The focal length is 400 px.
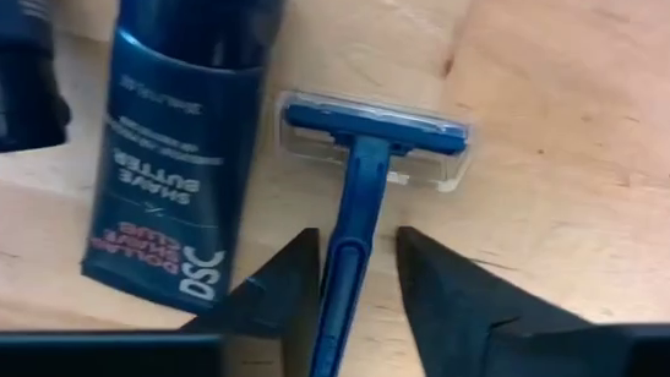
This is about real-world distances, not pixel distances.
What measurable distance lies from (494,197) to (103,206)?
0.337 feet

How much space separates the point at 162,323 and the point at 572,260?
134 millimetres

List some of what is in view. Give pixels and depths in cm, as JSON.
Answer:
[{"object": "blue-black razor", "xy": [361, 173], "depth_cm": 9.2}]

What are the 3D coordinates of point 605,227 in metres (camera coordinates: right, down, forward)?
(0.075, 0.011, 0.110)

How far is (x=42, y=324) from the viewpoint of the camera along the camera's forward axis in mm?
143

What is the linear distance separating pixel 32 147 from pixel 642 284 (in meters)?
0.162

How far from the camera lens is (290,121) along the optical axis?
0.091 m

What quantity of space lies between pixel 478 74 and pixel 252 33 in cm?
5.4

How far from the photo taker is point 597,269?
11.6cm

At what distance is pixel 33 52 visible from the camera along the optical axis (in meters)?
0.079

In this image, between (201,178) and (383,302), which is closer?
(201,178)

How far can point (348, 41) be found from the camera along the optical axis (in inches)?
3.71

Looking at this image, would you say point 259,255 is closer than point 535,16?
No

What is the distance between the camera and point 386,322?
0.131 m

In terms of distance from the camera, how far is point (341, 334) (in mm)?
102

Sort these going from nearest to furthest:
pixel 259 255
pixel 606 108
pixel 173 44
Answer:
pixel 173 44
pixel 606 108
pixel 259 255

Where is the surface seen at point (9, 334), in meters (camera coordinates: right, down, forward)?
(-0.029, 0.013, 0.034)

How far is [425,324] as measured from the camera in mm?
86
